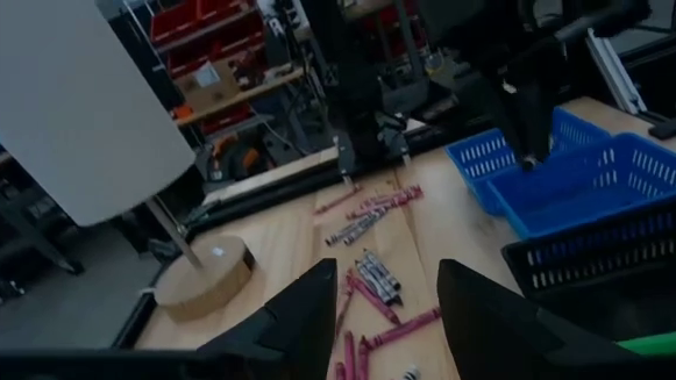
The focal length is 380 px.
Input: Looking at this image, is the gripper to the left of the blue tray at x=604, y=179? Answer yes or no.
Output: Yes.
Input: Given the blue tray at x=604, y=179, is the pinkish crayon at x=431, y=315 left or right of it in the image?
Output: Left.
